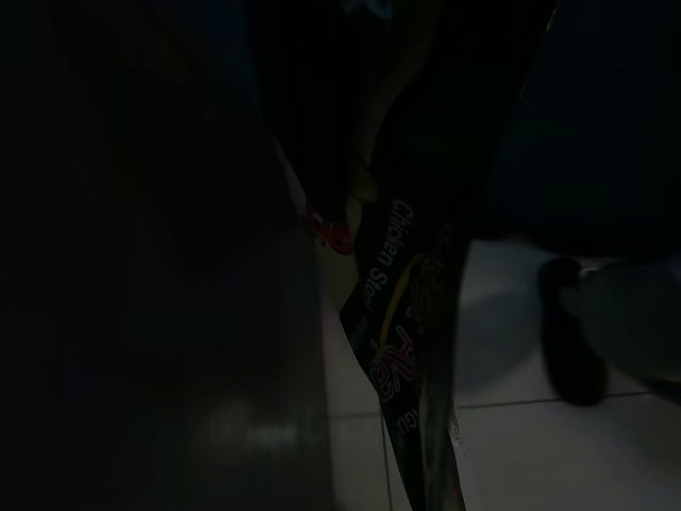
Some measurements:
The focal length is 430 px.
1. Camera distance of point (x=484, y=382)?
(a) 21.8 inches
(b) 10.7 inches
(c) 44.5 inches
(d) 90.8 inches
a
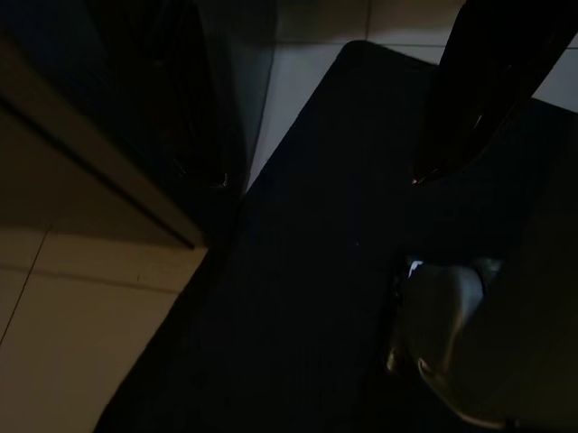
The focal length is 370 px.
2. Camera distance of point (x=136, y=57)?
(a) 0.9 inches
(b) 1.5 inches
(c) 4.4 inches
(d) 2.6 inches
d
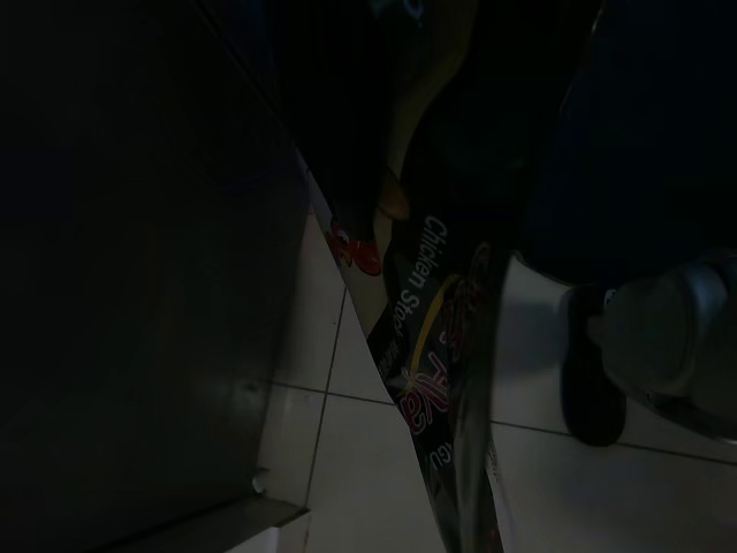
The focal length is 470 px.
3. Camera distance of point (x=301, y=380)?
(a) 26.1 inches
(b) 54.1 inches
a
